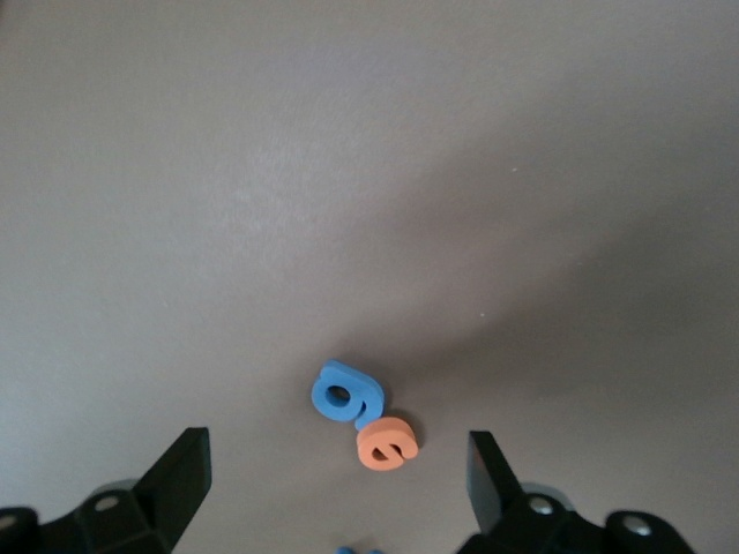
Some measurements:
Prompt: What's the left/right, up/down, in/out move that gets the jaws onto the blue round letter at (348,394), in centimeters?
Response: 0cm right, 0cm up and 4cm forward.

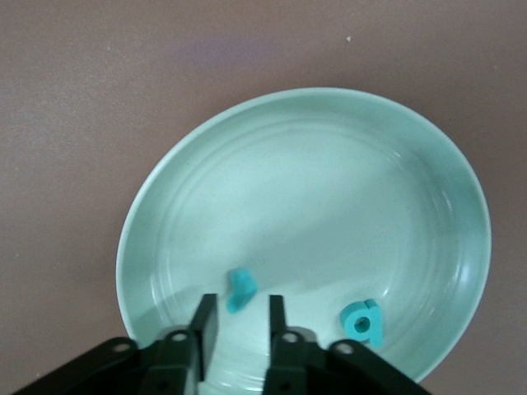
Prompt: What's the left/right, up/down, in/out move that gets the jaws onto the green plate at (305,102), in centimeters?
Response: 3cm right, 11cm up and 0cm back.

